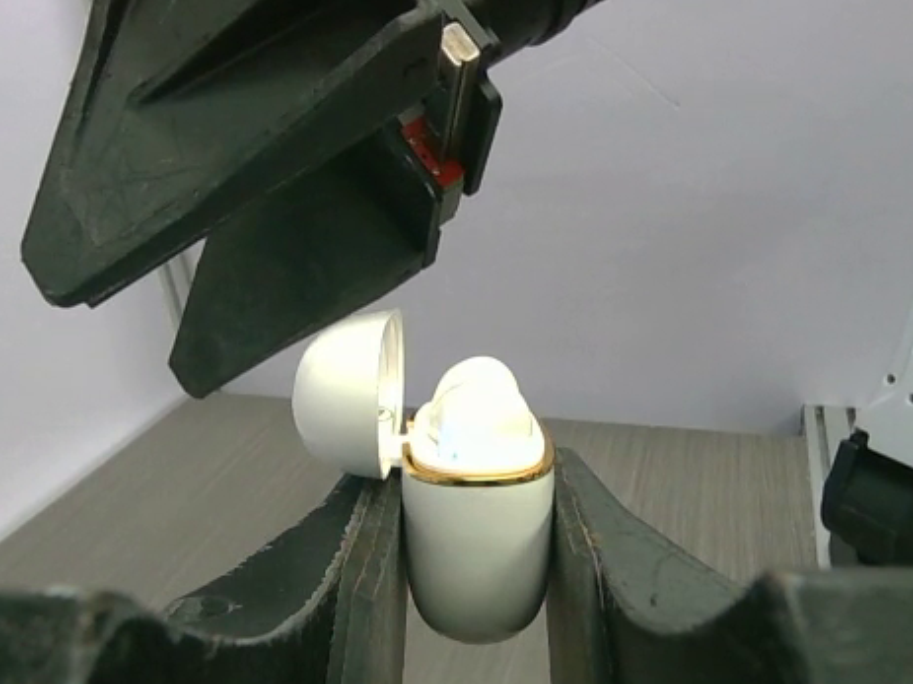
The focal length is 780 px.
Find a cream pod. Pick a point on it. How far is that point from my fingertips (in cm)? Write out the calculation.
Where the fingertips would meet: pixel (477, 462), depth ≈ 14.9 cm
Cream pod: pixel (474, 456), depth ≈ 10.8 cm
Forward = object depth − fingertip depth = 10.8 − 14.9 = -4.1 cm
Right of the fingertips ≈ 0.0 cm
Down from the fingertips ≈ -0.6 cm
Distance = √(forward² + right² + down²) = √((-4.1)² + 0.0² + (-0.6)²) = 4.1 cm
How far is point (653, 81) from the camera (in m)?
0.691
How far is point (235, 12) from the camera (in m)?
0.129
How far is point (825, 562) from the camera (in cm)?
58.6
